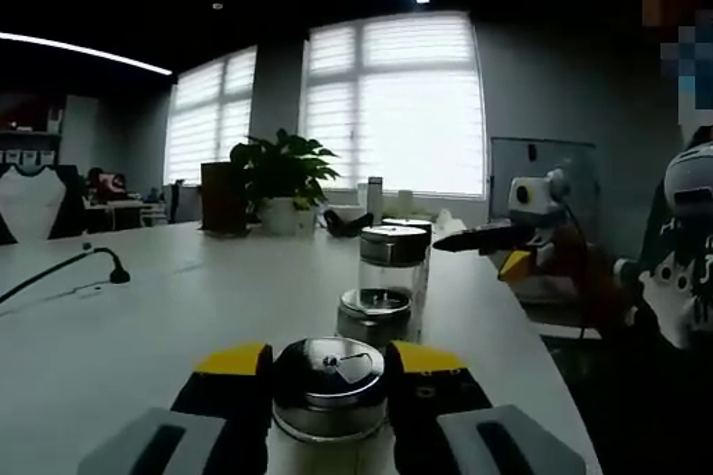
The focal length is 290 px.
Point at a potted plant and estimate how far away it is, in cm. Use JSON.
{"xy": [284, 171], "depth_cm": 96.3}
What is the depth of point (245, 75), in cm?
307.5
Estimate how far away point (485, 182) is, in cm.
207.4
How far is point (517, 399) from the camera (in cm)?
15.8
